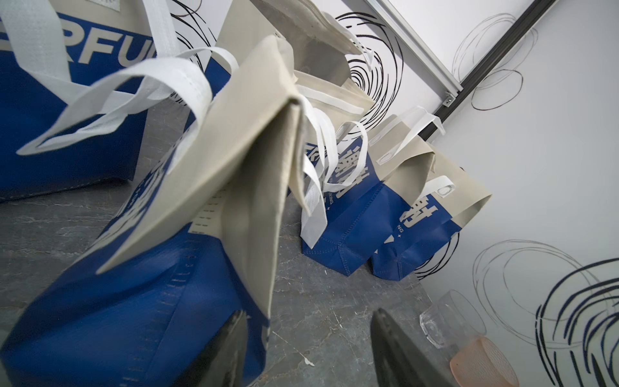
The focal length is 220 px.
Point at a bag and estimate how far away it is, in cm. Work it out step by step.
Position in the image: (441, 213)
Opposite edges: (404, 277), (461, 169)
Span in the image = sqrt((461 - 404)^2 + (277 - 169)^2) = 122 px
Physical span: about 25.6 cm
Depth = focal length * physical span / span in the image = 220 * 25.6 / 122 = 46.2 cm
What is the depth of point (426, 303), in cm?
53.2
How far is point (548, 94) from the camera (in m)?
0.53
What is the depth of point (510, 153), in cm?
55.7
